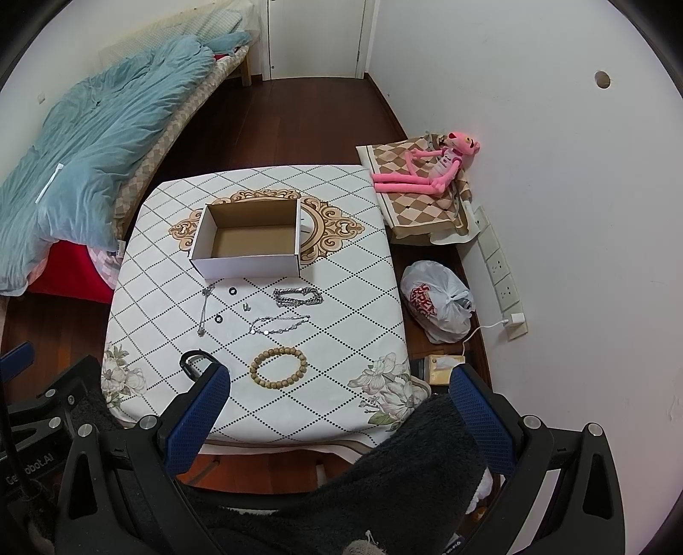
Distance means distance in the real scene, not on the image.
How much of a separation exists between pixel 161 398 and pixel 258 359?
19.2 centimetres

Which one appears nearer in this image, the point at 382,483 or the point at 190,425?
the point at 190,425

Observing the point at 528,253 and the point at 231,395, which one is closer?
the point at 231,395

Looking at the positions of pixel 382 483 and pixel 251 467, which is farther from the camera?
pixel 251 467

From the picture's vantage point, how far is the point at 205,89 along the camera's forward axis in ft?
2.914

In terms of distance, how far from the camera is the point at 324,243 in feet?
1.599

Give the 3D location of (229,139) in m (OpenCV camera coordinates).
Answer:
(-0.674, -0.925, 1.324)

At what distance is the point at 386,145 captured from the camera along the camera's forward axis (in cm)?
96.6

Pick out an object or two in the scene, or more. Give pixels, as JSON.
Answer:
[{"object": "wooden bead bracelet", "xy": [278, 367]}]

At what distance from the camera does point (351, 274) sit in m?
0.463

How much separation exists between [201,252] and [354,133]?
1.379m

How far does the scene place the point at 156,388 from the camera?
1.125 ft

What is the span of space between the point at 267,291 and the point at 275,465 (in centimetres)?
58.8

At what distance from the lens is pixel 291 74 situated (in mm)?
1786

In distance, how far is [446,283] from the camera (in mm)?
804

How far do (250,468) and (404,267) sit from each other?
2.934 feet

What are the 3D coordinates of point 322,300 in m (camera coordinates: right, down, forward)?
(-0.028, 0.017, 0.438)

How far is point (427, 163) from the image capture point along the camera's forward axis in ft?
2.994
